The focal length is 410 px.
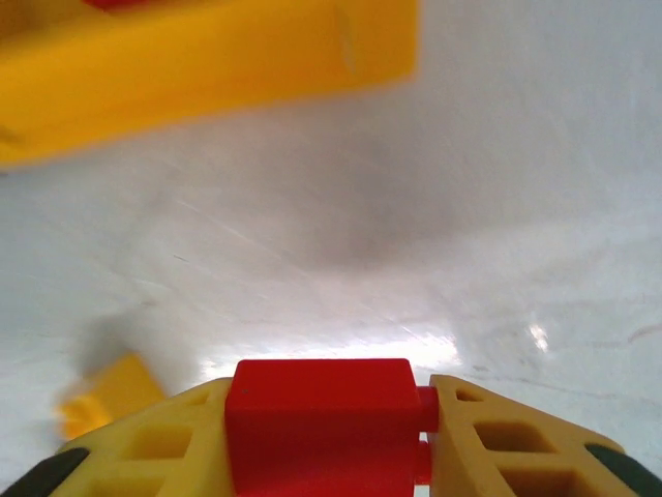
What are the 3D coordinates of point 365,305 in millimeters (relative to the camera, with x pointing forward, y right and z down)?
(144, 14, 20)

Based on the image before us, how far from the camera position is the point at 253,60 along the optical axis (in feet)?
0.29

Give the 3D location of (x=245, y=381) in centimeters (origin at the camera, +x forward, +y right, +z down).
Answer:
(7.9, -1.6, 2.6)

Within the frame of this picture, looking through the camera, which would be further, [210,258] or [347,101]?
[210,258]

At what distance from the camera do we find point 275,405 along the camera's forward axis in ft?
0.24

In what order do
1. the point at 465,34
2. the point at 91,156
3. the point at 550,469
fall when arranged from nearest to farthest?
the point at 550,469
the point at 465,34
the point at 91,156

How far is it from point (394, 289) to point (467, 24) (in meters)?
0.08

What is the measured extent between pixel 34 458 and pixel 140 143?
15.6 cm

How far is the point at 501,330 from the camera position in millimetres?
141

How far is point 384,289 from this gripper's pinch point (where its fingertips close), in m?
0.06

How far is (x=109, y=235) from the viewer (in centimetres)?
14.8

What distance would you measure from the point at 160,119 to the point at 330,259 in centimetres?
6.8

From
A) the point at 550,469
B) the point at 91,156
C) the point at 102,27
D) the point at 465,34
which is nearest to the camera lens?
the point at 550,469

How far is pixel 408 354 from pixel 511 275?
4.5cm

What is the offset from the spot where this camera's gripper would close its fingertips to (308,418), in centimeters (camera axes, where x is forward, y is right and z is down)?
(-2.2, -0.5, -0.5)

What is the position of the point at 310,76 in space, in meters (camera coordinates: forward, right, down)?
(0.092, -0.003, -0.040)

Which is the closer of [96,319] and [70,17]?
[70,17]

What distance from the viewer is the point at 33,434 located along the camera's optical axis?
0.591ft

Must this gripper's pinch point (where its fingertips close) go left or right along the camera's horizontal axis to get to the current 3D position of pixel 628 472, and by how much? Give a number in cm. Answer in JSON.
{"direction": "right", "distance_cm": 3.9}

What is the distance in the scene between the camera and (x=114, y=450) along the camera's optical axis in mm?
62

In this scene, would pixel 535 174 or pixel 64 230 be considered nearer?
pixel 535 174

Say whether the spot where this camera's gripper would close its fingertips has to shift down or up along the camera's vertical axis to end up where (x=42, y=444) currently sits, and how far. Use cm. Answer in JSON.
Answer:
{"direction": "down", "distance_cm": 5.3}

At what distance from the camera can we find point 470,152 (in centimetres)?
12.5

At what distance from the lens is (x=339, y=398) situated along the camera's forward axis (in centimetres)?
7.4

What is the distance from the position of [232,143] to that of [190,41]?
0.05 meters

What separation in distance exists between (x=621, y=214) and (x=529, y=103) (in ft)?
0.15

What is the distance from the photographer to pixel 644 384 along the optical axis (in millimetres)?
140
